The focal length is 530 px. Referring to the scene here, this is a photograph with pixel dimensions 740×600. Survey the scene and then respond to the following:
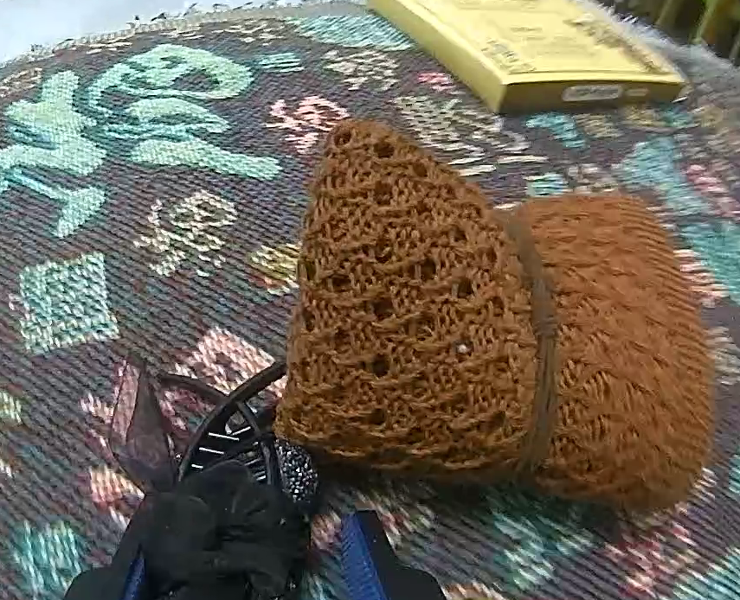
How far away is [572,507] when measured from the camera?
0.424 ft

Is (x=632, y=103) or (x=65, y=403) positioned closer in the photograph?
(x=65, y=403)

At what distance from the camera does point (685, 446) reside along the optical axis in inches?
4.01

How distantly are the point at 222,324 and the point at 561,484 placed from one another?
0.096 meters

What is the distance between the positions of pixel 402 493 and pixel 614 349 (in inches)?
2.40

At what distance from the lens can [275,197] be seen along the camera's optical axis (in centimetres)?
17.6

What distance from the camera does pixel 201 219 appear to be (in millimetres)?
165

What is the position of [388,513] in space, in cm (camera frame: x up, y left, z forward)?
(-5.0, -0.6, 12.0)

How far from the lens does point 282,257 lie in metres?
0.160

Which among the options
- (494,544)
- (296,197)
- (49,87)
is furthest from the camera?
(49,87)

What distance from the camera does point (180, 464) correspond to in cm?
10.9

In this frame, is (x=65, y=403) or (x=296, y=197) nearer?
(x=65, y=403)

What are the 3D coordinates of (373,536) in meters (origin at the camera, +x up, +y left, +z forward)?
(-0.045, -0.002, 0.097)

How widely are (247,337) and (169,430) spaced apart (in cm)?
3.4

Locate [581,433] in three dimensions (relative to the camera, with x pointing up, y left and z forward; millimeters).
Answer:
(-25, -43, 99)

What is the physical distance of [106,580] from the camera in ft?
0.245

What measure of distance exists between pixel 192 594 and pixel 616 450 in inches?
3.56

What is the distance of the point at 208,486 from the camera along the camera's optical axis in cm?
10.3

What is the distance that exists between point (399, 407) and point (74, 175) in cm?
14.9

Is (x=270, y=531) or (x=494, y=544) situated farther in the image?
(x=494, y=544)

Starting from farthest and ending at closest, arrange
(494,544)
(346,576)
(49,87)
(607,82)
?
(607,82) > (49,87) > (494,544) > (346,576)

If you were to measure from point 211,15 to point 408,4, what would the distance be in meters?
0.107

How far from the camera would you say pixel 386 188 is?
103 mm
